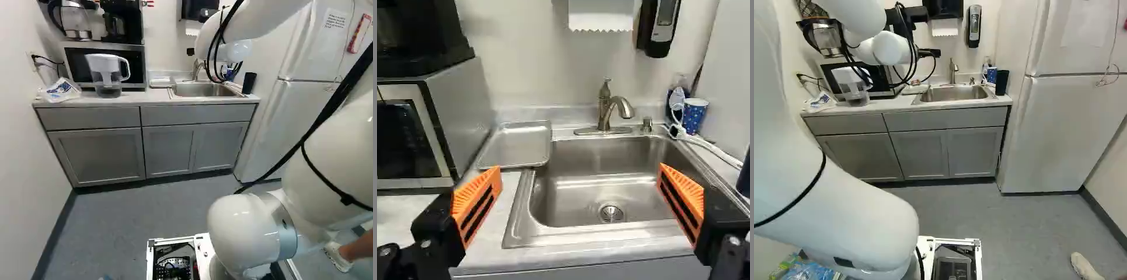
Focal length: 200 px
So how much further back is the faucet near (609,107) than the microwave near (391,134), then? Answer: 24.1 cm
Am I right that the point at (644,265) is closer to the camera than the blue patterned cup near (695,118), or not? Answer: yes
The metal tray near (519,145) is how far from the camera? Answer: 80.2 cm
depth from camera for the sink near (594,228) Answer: 48.3 cm
